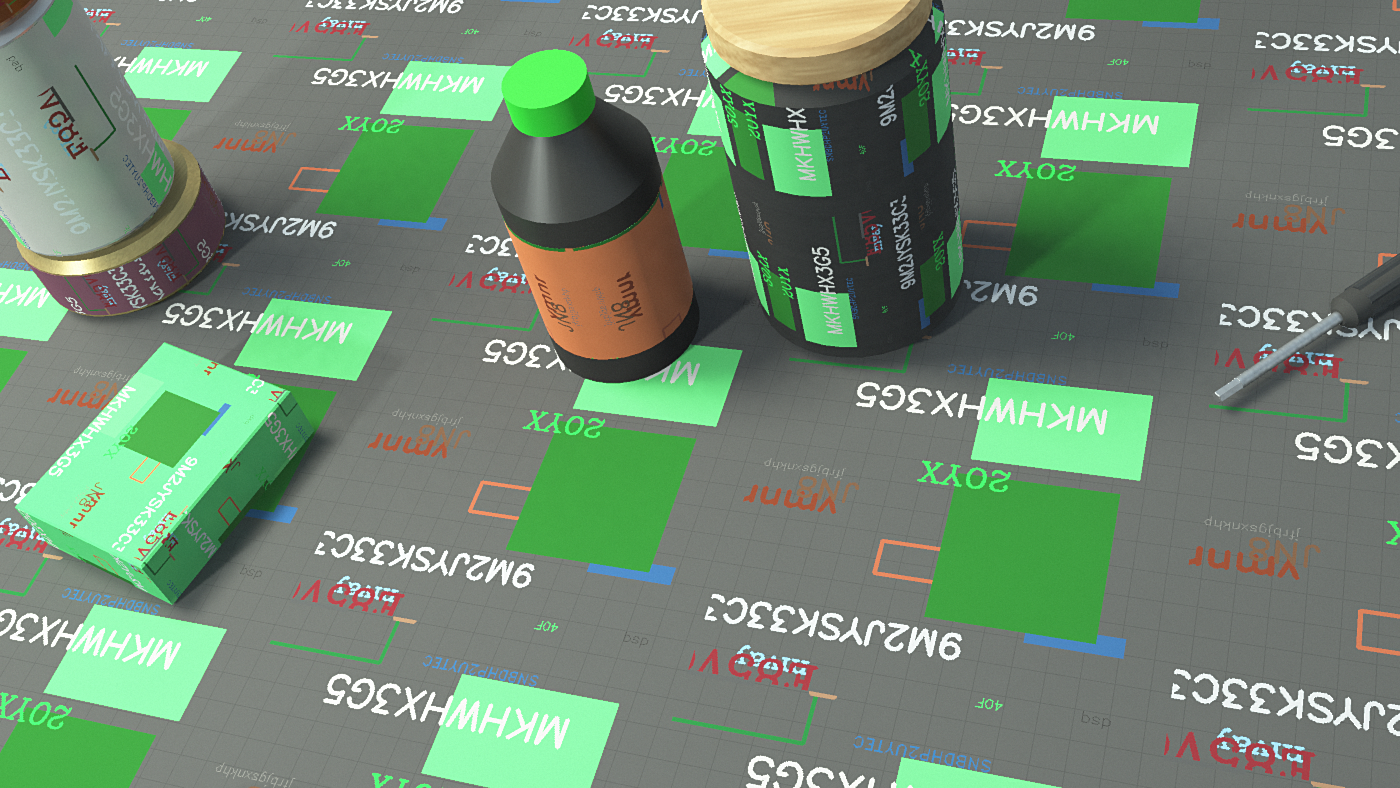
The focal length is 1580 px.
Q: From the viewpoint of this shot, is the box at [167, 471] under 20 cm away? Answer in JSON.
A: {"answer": false}
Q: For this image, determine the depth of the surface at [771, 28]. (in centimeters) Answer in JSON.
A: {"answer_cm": 50.0}
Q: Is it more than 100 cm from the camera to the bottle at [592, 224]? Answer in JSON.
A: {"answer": false}
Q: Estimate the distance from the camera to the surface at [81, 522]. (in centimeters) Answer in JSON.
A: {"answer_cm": 59.0}
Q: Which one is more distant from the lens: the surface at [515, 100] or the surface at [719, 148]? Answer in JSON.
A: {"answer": "surface at [719, 148]"}
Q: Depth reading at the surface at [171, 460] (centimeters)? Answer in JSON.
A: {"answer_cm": 60.1}
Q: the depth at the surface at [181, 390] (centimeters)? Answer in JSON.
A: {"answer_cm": 62.4}
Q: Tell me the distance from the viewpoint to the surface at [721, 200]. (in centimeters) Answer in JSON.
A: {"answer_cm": 67.3}
